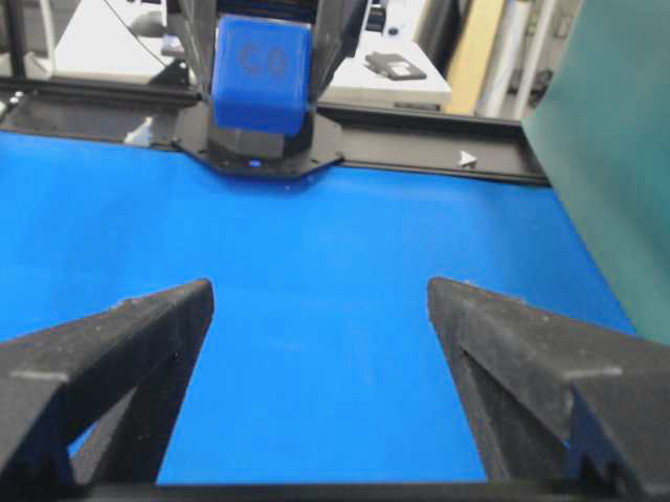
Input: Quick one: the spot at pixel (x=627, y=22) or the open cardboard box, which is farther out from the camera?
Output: I don't see the open cardboard box anywhere in the frame.
Input: Where in the image do you see a blue block, and how far from the camera (in m)?
Output: (x=260, y=76), 0.283m
Input: is the spot at pixel (x=619, y=343) closer than 0.16m to the camera
Yes or no?
Output: Yes
